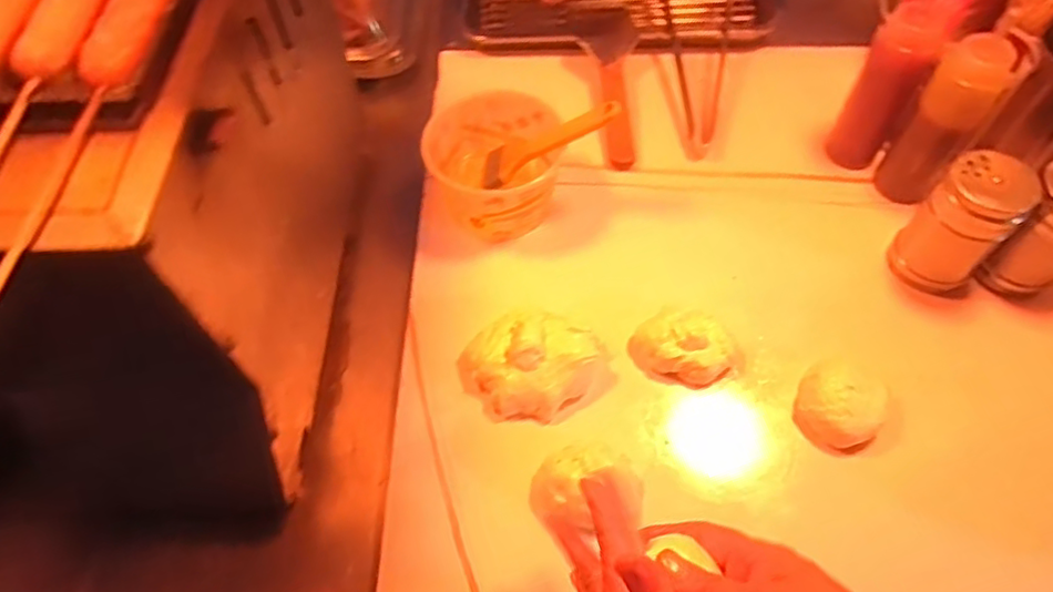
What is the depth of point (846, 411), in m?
0.493
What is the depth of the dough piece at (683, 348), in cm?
54.3
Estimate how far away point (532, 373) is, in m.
0.510
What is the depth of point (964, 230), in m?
0.514
